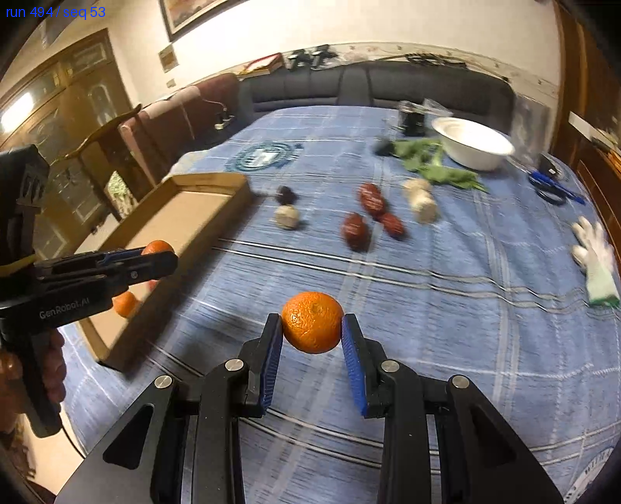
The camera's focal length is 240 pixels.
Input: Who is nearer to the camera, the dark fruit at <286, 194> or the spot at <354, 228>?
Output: the spot at <354, 228>
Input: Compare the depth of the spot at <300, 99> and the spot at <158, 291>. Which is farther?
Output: the spot at <300, 99>
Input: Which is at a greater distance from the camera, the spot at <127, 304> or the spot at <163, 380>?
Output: the spot at <127, 304>
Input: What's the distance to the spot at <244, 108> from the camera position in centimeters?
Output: 137.4 cm
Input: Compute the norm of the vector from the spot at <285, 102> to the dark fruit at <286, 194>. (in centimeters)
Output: 127.9 cm
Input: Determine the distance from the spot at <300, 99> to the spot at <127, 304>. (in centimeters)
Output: 139.3 cm
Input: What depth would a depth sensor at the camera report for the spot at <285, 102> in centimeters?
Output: 123.0 cm
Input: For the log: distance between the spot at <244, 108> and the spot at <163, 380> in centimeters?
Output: 174.5 cm
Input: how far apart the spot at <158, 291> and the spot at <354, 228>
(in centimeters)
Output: 21.0 cm
